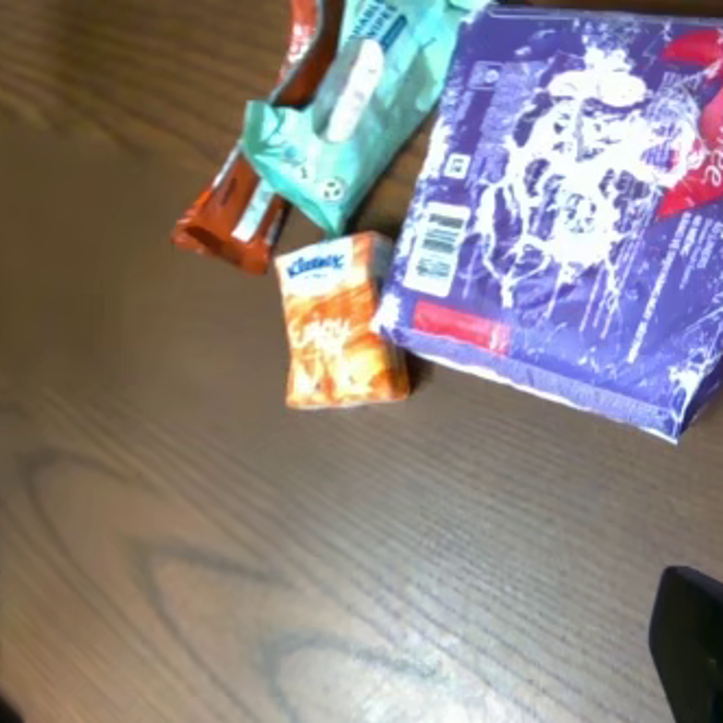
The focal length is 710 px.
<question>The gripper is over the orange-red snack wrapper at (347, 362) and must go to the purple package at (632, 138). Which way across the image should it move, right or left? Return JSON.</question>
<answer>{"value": "right"}</answer>
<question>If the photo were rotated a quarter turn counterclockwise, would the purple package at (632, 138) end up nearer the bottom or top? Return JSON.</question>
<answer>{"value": "top"}</answer>
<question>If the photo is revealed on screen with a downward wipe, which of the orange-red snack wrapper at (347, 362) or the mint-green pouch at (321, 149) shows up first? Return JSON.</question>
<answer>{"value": "the mint-green pouch"}</answer>
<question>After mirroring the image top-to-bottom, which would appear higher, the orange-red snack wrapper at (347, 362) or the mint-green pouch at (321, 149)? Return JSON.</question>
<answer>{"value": "the orange-red snack wrapper"}</answer>
